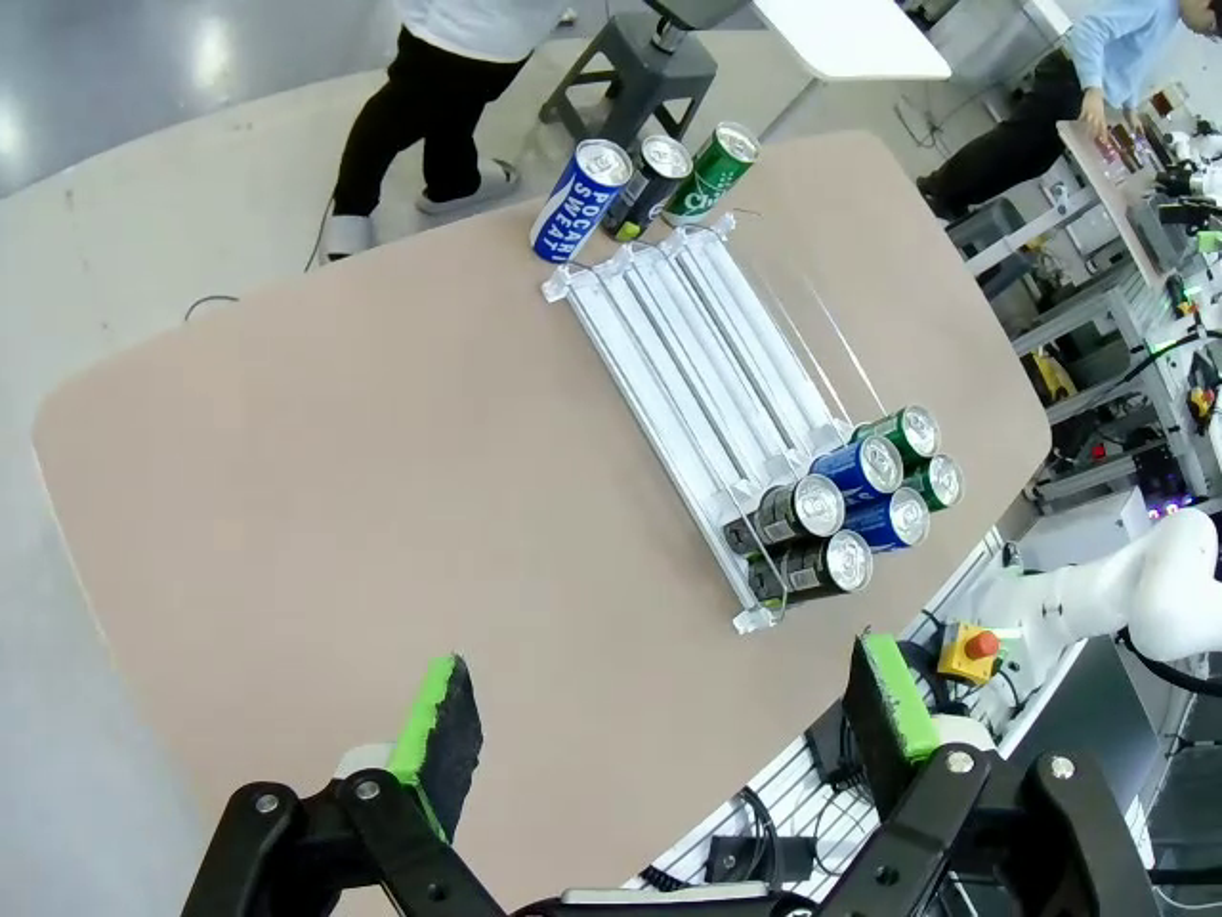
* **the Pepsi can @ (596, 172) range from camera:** 548 mm.
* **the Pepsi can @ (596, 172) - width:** 51 mm.
